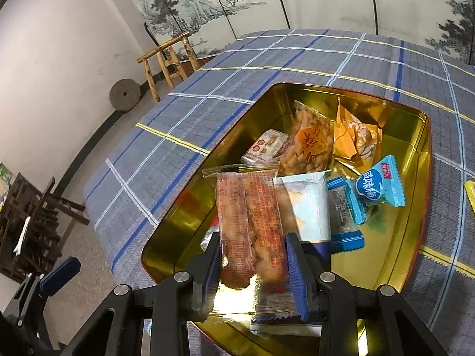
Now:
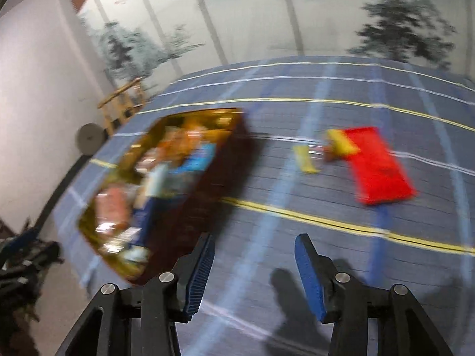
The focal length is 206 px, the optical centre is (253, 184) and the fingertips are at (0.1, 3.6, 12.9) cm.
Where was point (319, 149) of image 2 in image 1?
out of view
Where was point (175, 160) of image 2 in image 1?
[320, 162]
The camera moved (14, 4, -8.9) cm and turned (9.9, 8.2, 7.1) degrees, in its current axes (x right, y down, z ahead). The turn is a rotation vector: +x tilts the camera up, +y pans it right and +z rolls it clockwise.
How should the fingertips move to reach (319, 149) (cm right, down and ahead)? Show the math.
In image 1: out of view, so can't triangulate
Depth by eye ≈ 21.5 cm
Right of the camera ≈ 7.3 cm
Down from the camera ≈ -3.8 cm
From the fingertips = (right, down, depth) − fingertips = (7.3, -3.8, 21.5) − (0.1, 3.6, 12.9) = (7.2, -7.4, 8.6) cm
Is that point where the fingertips would close? no
